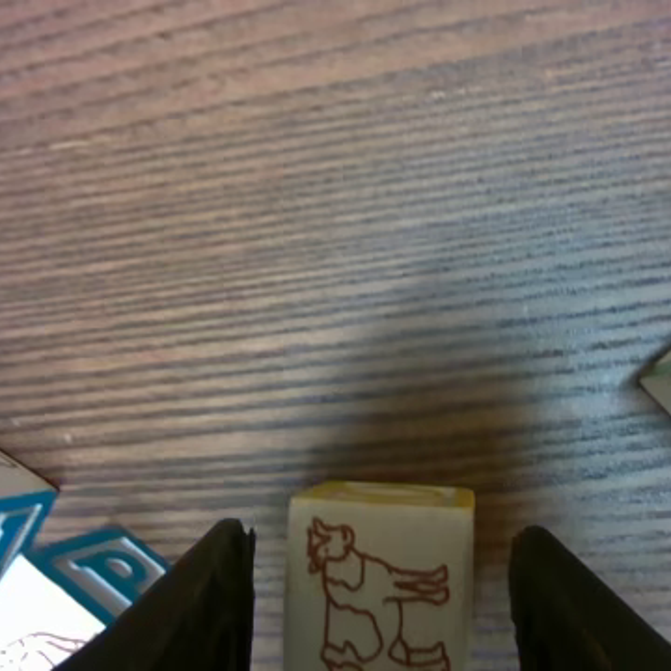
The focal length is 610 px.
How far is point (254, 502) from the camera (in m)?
0.131
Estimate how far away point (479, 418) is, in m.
0.127
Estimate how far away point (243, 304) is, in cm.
13.8
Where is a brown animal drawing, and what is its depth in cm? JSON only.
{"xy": [371, 588], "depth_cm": 8.4}
